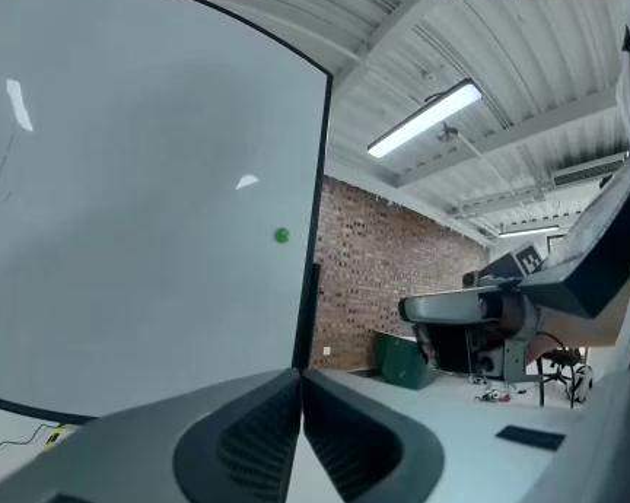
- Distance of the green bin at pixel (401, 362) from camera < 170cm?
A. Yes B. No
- B
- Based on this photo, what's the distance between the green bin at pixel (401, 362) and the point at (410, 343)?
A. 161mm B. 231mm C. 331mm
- C
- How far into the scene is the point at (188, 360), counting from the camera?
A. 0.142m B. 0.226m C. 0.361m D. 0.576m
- C
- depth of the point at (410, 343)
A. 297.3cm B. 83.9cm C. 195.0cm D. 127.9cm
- A
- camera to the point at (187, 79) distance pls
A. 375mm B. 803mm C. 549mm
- A
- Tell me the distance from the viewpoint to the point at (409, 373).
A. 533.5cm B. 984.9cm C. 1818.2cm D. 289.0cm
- D
